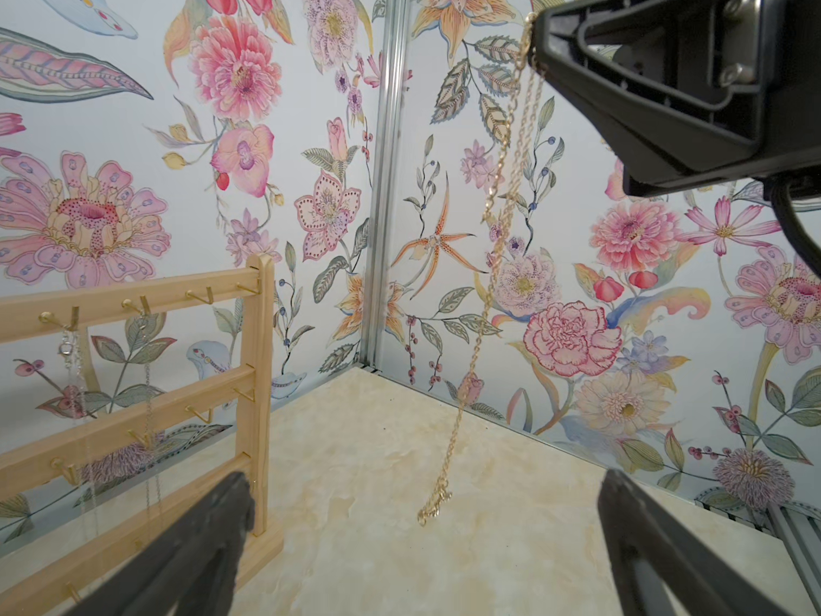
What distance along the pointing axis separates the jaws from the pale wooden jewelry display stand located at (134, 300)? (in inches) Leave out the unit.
6.2

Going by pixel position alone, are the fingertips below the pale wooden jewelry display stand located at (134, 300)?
yes

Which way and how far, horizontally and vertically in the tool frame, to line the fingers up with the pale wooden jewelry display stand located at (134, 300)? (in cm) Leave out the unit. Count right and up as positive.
-20.2, -3.3

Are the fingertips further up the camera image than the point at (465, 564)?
yes

